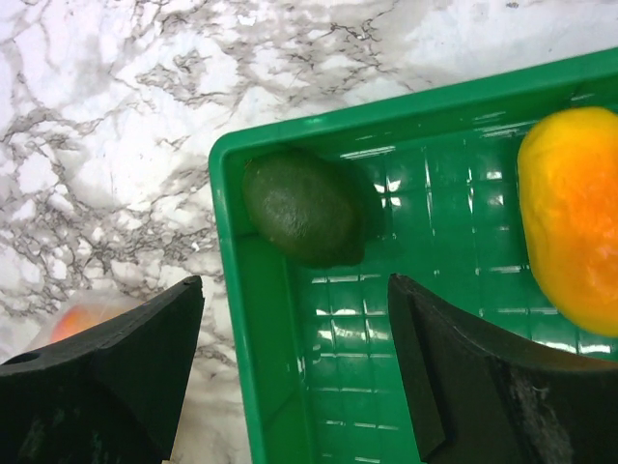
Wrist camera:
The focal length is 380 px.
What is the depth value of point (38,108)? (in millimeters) I'd estimate 366 millimeters.
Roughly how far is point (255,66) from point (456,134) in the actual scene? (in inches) Straight line: 6 inches.
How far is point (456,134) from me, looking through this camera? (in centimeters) It's 23 centimeters away.
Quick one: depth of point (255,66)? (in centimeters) Maybe 28 centimeters.
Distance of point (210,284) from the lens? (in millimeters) Roughly 316 millimeters.
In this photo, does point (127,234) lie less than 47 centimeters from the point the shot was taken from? yep
